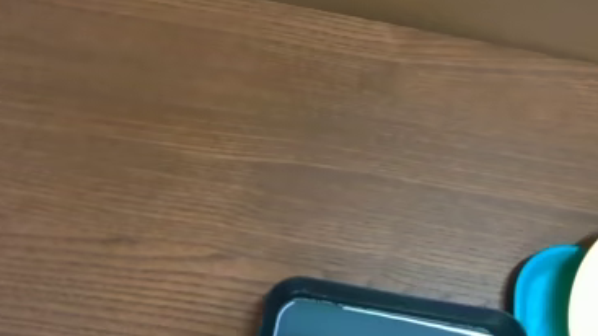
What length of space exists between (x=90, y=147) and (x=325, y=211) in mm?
199

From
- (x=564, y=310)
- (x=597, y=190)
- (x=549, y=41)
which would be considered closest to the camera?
(x=564, y=310)

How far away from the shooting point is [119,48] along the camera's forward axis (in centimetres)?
50.4

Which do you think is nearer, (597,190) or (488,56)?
(597,190)

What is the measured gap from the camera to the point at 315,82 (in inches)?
19.18

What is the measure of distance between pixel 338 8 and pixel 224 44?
0.117m

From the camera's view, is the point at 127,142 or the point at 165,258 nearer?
the point at 165,258

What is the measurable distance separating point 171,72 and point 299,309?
240 mm

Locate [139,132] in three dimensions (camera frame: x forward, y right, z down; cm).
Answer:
(46.5, -13.1, -2.8)

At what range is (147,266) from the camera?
1.356 feet

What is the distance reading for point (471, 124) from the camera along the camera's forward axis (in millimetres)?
466

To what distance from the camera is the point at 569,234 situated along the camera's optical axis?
0.419 m

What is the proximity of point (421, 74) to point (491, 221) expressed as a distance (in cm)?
15.4

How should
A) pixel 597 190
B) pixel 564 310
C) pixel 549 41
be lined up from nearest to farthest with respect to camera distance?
pixel 564 310 → pixel 597 190 → pixel 549 41

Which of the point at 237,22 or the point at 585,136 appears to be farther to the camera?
the point at 237,22

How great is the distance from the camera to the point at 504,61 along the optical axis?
49.8 cm

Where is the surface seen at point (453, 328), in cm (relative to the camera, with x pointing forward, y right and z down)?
(38.0, 11.6, 12.1)

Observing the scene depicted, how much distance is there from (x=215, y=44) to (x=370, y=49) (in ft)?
0.467

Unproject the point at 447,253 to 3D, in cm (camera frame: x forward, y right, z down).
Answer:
(41.3, 12.0, 6.9)

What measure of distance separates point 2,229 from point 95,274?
0.081 m

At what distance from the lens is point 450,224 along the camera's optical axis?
0.425 metres

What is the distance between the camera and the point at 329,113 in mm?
472

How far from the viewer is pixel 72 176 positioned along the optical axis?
0.448 m
